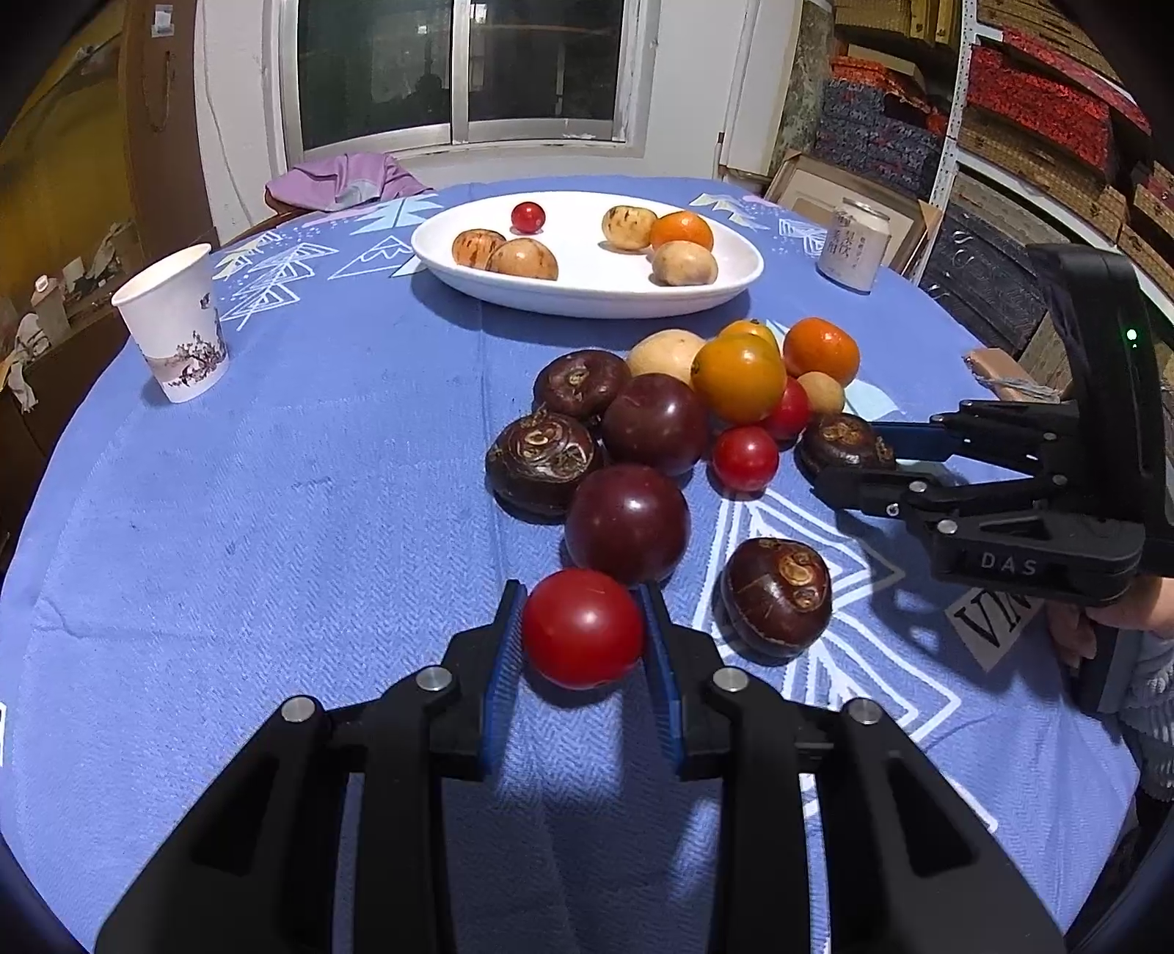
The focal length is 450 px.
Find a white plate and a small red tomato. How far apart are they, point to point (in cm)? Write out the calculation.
White plate: at (577, 296), depth ≈ 21.3 cm
Small red tomato: at (743, 452), depth ≈ 16.5 cm
Offset across the image ≈ 10.4 cm
Depth offset = 21.3 - 16.5 = 4.8 cm
Distance = sqrt(offset across the image^2 + depth offset^2) = sqrt(10.4^2 + 4.8^2) = 11.5 cm
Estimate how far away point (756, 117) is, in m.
1.091
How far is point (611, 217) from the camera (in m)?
0.307
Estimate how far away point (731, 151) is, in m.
1.200
